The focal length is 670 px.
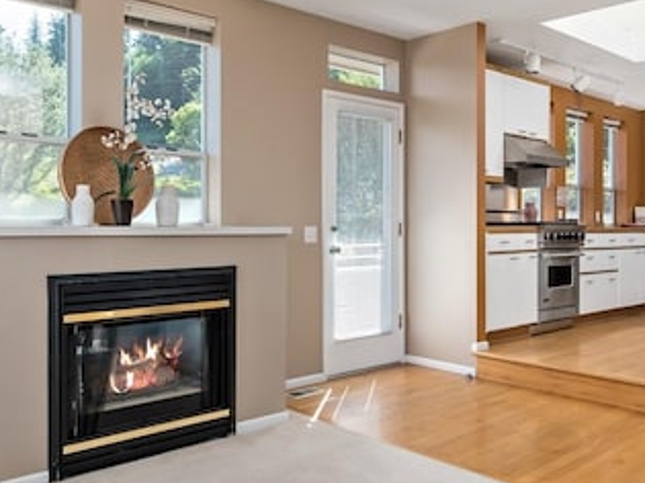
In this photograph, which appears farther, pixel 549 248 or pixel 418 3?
pixel 549 248

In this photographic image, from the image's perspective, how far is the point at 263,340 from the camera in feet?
12.4

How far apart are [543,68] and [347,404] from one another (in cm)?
383

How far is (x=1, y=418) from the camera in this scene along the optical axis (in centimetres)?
275

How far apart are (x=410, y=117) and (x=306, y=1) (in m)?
1.37

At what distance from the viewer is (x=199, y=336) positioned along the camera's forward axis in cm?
355

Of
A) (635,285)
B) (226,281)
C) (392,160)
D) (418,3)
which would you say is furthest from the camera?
(635,285)

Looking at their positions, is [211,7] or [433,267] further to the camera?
[433,267]

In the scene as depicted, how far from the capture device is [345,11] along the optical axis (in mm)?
4627

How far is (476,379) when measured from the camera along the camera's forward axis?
4.90 meters

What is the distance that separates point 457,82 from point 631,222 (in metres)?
4.31

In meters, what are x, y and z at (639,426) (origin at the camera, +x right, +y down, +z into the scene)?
(1.74, 1.02, 3.84)

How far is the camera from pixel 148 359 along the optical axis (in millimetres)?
3337

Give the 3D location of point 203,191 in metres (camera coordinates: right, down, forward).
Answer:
(-0.74, -0.31, 4.13)

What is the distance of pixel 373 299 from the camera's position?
520 cm

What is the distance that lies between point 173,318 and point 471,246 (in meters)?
2.45

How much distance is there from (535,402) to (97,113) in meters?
3.15

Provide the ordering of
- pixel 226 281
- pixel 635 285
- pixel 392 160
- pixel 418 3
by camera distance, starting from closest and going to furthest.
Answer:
pixel 226 281 < pixel 418 3 < pixel 392 160 < pixel 635 285

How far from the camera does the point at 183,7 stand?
12.9 ft

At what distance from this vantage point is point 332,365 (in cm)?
488

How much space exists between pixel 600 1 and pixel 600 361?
240 centimetres

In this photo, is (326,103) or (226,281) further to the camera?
(326,103)

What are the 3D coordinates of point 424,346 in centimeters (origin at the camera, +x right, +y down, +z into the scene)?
(78, 82, 529)
